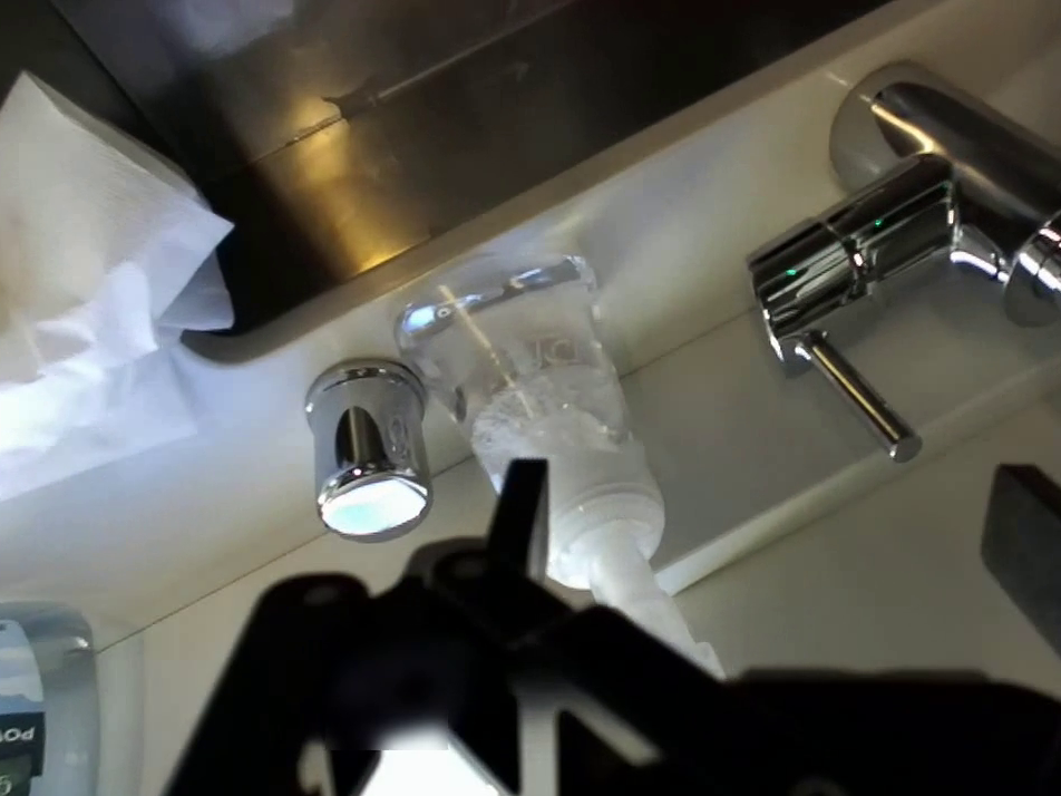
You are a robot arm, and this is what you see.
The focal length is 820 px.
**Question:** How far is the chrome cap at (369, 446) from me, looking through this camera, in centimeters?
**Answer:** approx. 29.9 cm

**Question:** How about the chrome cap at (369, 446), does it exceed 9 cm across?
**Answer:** no

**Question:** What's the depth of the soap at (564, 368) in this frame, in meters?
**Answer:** approx. 0.277 m

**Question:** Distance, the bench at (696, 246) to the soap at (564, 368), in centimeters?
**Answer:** approx. 10.4 cm

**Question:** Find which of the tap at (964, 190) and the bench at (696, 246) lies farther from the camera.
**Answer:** the bench

